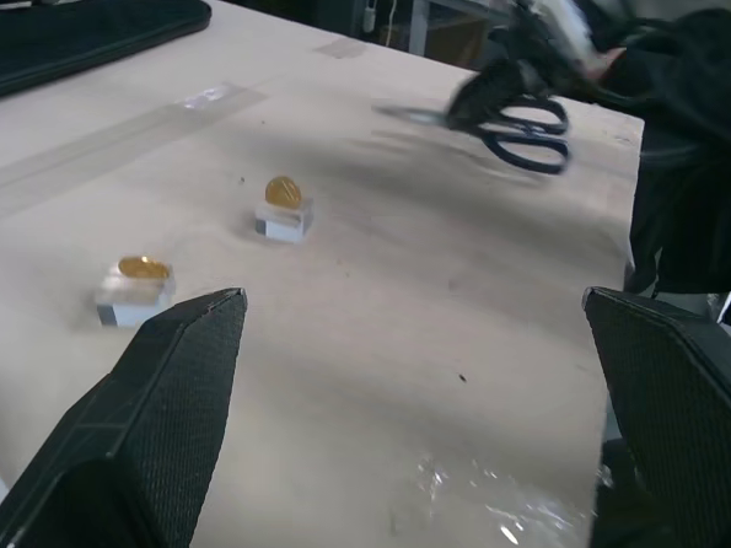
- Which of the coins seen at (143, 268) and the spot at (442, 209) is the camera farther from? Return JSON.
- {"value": "spot at (442, 209)"}
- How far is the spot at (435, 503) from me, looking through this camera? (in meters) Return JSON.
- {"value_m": 0.183}
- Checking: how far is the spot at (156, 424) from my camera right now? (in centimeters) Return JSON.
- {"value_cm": 6.4}
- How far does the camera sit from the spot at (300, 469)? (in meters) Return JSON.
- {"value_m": 0.186}
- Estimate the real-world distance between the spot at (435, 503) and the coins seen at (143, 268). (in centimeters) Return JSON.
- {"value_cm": 17.1}
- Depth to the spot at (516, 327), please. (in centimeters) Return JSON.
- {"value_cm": 26.7}
